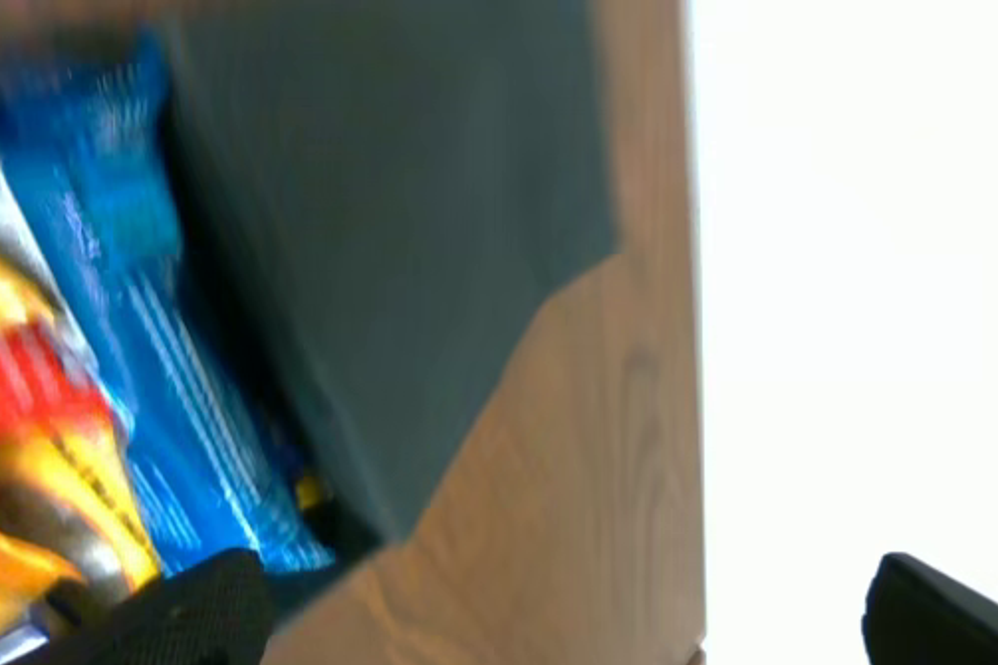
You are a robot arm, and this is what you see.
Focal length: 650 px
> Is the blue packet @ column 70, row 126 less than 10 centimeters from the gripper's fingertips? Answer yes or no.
no
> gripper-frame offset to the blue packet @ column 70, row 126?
14.8 centimeters left, then 5.1 centimeters up, then 13.2 centimeters forward
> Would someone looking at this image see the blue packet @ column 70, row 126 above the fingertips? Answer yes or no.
yes
